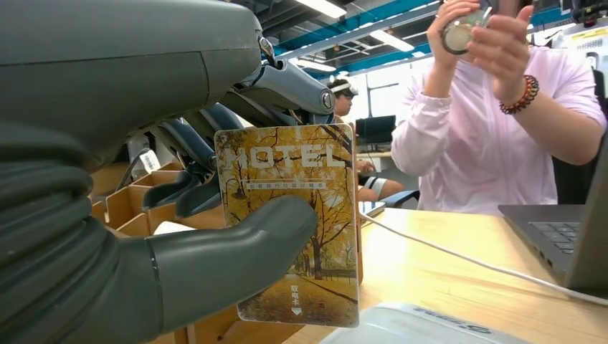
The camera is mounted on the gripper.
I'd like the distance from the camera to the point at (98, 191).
0.903 metres
